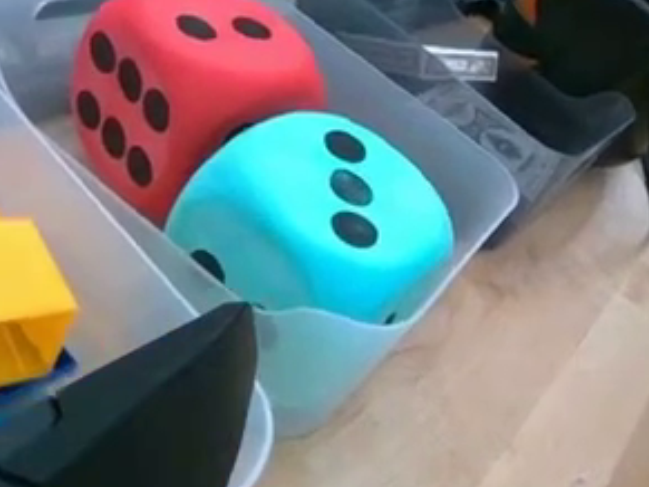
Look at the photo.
(1) What distance separates pixel 70,253 from the camera? Roughly is fine.
Solution: roughly 9 in
(2) What distance separates pixel 16,264 from the camera? Roughly is fine.
Solution: roughly 9 in
(3) What distance separates pixel 364,258 from the camera? Roughly is fine.
Solution: roughly 9 in
(4) What distance separates pixel 469,115 from the camera? Roughly is fine.
Solution: roughly 16 in
(5) What distance separates pixel 25,302 from the camera? Roughly is fine.
Solution: roughly 8 in
